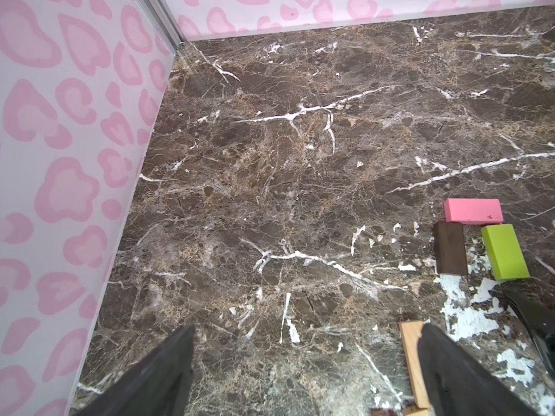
* **breadth of the dark brown block seen at (448,231):** 3.5 cm
* **width (the pink block seen at (467,211)):** 3.2 cm
